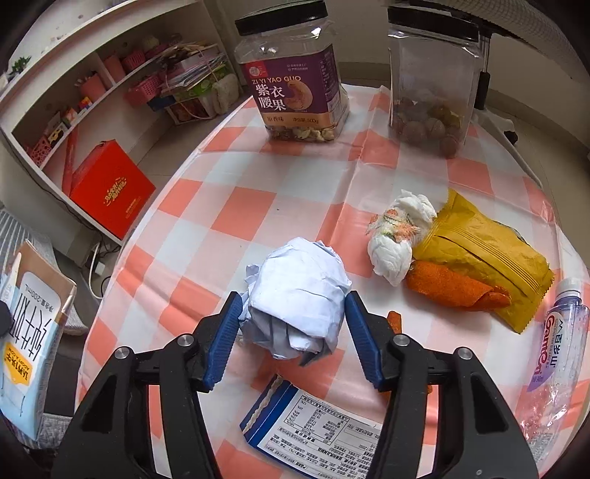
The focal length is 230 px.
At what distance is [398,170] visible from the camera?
202 millimetres

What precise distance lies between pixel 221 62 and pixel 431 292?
1209mm

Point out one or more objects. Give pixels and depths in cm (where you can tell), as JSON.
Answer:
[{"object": "white tissue wad", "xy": [398, 235], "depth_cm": 13.9}, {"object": "plastic bottle", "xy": [560, 338]}, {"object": "yellow wrapper", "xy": [479, 254], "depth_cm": 12.8}]

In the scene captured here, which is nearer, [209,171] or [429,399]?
[429,399]

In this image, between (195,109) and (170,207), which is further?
(195,109)

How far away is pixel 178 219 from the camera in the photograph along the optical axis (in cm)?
24.7

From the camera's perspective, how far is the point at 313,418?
4.26 inches

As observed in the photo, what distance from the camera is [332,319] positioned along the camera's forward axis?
0.11m

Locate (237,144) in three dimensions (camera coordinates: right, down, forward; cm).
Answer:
(-8.0, -13.3, 28.9)

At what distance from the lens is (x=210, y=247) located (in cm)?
21.3

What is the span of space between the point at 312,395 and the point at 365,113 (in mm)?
318

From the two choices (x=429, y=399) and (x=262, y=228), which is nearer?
(x=429, y=399)

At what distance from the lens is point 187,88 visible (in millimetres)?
732

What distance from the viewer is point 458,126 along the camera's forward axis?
0.17m

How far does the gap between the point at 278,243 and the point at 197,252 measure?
0.09 m

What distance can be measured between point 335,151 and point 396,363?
0.22 meters

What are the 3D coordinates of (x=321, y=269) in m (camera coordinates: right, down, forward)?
(0.014, 0.015, 0.118)

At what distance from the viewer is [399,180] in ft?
0.64
